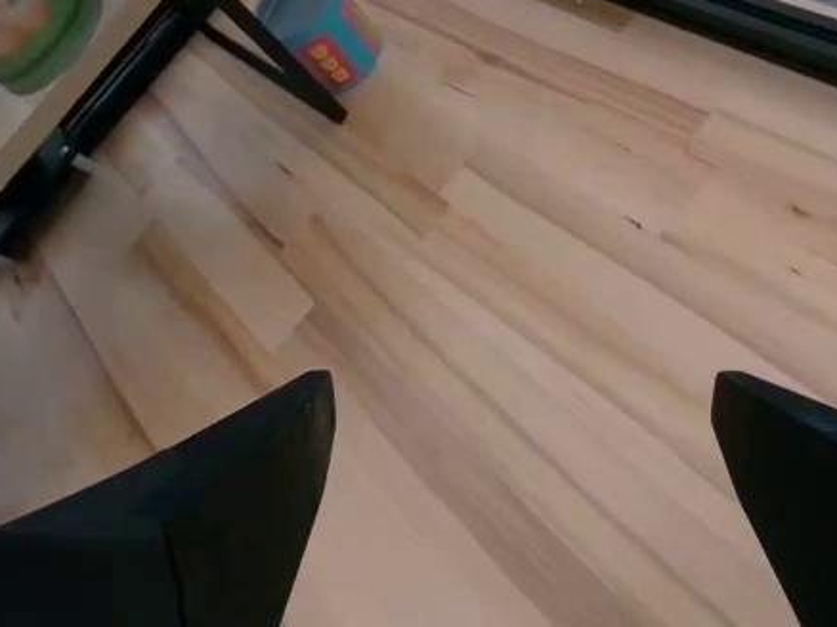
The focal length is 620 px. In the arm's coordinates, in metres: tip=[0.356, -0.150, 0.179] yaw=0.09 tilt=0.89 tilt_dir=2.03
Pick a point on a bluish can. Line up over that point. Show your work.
Bluish can: pixel (312, 16)
Going straight down, the gripper lands at: (679, 507)
Gap right in the image ≈ -0.170 m
Gap up in the image ≈ 0.292 m
Image right, in the arm's axes = (cos(yaw), sin(yaw)) = (cos(0.09), sin(0.09)) = (0.996, 0.090)
Image up, in the arm's axes = (-sin(yaw), cos(yaw)) = (-0.090, 0.996)
Move = gap right × image right + gap up × image up = -0.170 × (0.996, 0.090) + 0.292 × (-0.090, 0.996) = (-0.196, 0.276) m
New position = tip + move = (0.356, -0.150) + (-0.196, 0.276) = (0.160, 0.126) m
Distance to move = √((-0.196)² + 0.276²) = 0.339 m
Lined up already (within 0.02 m)? 0.339 ≥ 0.02, so no
